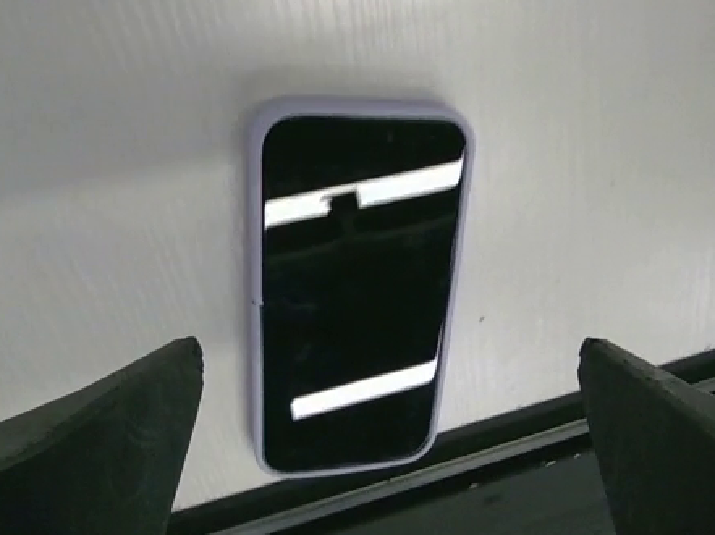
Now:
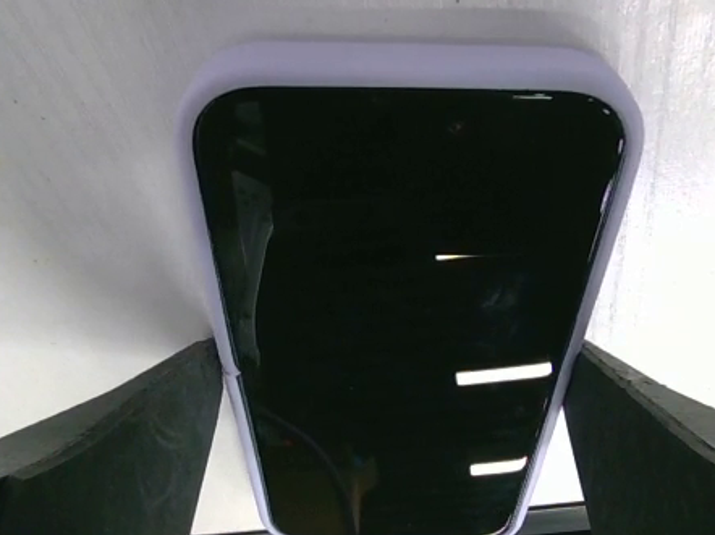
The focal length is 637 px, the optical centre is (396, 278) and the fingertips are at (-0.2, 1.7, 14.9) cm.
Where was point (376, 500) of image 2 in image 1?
[337, 418]
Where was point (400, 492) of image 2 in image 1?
[351, 412]
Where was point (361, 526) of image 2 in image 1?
[326, 455]
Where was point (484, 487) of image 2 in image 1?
[406, 402]
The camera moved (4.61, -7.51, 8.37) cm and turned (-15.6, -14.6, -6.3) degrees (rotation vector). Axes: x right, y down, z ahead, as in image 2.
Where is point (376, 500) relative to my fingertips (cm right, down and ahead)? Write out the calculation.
In image 1: (337, 418)
Lens distortion: small
Corrected for the turn = (337, 418) rotated by (15.6, 14.6, 6.3) degrees = (495, 244)
Disparity in y = 244 − 500 = -256 px
Pixels from centre = 244 − 278 = -34 px
Depth = (focal length × move down − pixels from centre × move ahead) ÷ disparity = (637 × (-7.51) − (-34) × 8.37) ÷ (-256) = (-4783.87 − (-284.58)) ÷ (-256) = -4499.29 ÷ (-256) = 17.6 cm
Right of the camera = (x − centre x) × depth ÷ focal length = (376 − 396) × 17.6 ÷ 637 = -0.6 cm
Down from the camera = (y − centre y) × depth ÷ focal length = (500 − 278) × 17.6 ÷ 637 = 6.1 cm
Offset = (right, down, depth) − fingertips = (-0.6, 6.1, 17.6) − (-0.2, 1.7, 14.9) = (-0.4, 4.4, 2.7) cm
Between the fingers? no
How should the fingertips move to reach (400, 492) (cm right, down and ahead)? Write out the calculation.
In image 1: (351, 412)
Lens distortion: small
Corrected for the turn = (351, 412) rotated by (15.6, 14.6, 6.3) degrees = (510, 240)
Disparity in y = 240 − 492 = -252 px
Pixels from centre = 240 − 278 = -38 px
Depth = (focal length × move down − pixels from centre × move ahead) ÷ disparity = (637 × (-7.51) − (-38) × 8.37) ÷ (-252) = (-4783.87 − (-318.06)) ÷ (-252) = -4465.81 ÷ (-252) = 17.7 cm
Right of the camera = (x − centre x) × depth ÷ focal length = (400 − 396) × 17.7 ÷ 637 = 0.1 cm
Down from the camera = (y − centre y) × depth ÷ focal length = (492 − 278) × 17.7 ÷ 637 = 5.9 cm
Offset = (right, down, depth) − fingertips = (0.1, 5.9, 17.7) − (-0.2, 1.7, 14.9) = (0.3, 4.2, 2.8) cm
Between the fingers? no
